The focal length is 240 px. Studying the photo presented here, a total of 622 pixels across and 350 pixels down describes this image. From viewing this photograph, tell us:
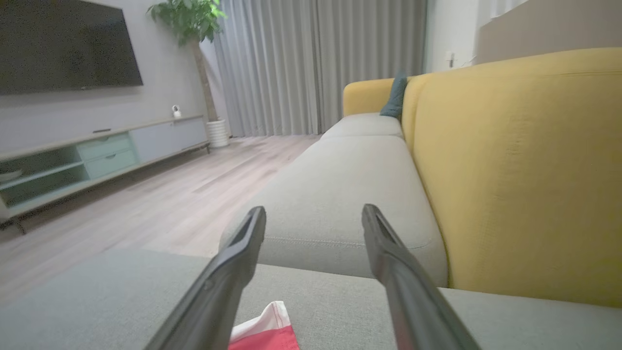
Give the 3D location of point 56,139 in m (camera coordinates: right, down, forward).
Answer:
(-2.062, -0.445, 1.836)

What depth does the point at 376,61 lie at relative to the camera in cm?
315.7

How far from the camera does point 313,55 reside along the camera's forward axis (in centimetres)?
330.7

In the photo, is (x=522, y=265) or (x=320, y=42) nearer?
(x=522, y=265)

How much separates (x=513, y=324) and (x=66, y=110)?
9.572ft

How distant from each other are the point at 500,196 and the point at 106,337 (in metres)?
0.599

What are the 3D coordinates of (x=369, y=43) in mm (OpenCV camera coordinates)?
(750, -1968, 3099)

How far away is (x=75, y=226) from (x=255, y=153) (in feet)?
5.757

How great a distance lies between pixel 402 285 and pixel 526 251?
0.438m

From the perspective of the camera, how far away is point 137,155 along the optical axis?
219.2 centimetres

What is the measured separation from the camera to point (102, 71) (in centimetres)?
206.7

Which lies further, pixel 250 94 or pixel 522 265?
pixel 250 94

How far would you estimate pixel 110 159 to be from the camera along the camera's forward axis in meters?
1.971

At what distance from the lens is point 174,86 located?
2916 millimetres

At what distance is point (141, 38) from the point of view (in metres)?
2.459

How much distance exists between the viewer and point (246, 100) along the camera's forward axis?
150.21 inches

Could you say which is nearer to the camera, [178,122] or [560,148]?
[560,148]

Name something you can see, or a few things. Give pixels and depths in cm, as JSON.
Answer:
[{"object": "garment", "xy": [267, 327], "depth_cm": 28.7}]
